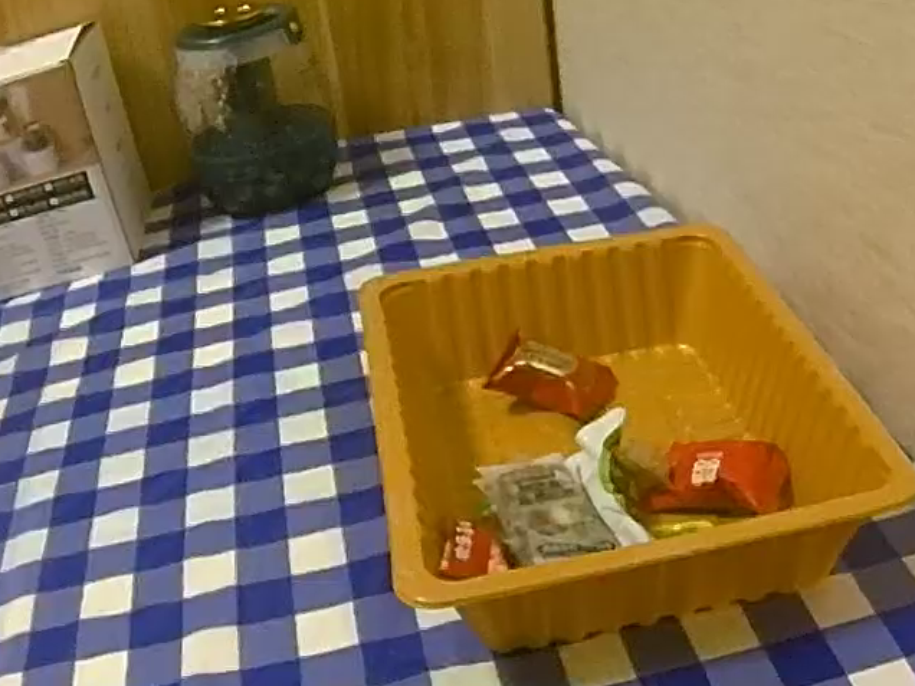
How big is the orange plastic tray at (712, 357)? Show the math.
Actual size ≈ 21.6 cm
Edges: (381, 474), (855, 392)
Size in the image = √((855 − 381)² + (474 − 392)²) = 481 px
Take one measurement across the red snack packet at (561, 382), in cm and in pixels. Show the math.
Actual size ≈ 6.7 cm
Edges: (496, 361), (612, 399)
Size in the image = √((612 − 496)² + (399 − 361)²) = 122 px
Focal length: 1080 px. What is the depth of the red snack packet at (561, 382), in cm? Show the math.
Depth = focal length × actual size / size in the image = 1080 × 6.7 / 122 = 59.3 cm
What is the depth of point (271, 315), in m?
0.736
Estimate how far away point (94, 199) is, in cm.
80.0
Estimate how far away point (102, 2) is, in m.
0.836
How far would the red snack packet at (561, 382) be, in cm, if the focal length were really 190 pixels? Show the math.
Depth = focal length × actual size / size in the image = 190 × 6.7 / 122 = 10.4 cm
